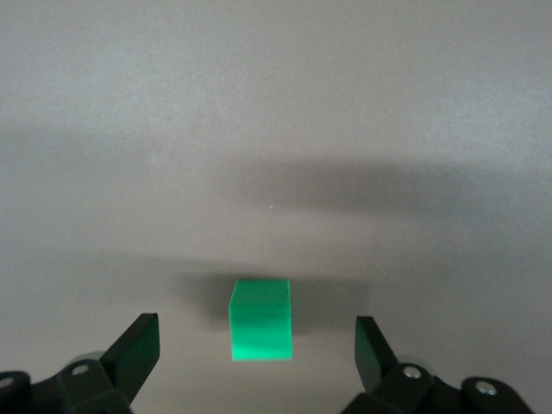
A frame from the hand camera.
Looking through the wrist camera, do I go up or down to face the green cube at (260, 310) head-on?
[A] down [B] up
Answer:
B
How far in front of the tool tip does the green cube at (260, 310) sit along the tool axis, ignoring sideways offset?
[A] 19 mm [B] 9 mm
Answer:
B
